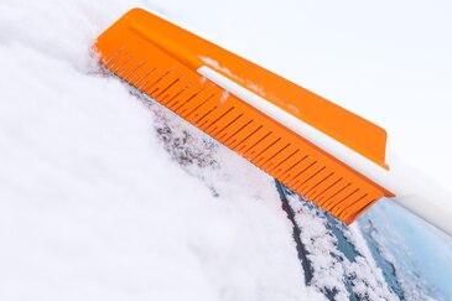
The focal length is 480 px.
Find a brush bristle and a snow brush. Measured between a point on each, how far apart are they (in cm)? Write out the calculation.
Brush bristle: pixel (237, 125), depth: about 46.7 cm
Snow brush: pixel (320, 150), depth: about 47.4 cm
Difference across the image: about 8.4 cm
Depth difference = 47.4 - 46.7 = 0.7 cm
Total distance = sqrt(difference across the image^2 + depth difference^2) = sqrt(8.4^2 + 0.7^2) = 8.4 cm
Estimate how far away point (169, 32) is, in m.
0.453
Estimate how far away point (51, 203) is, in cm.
32.7
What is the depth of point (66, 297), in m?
0.292
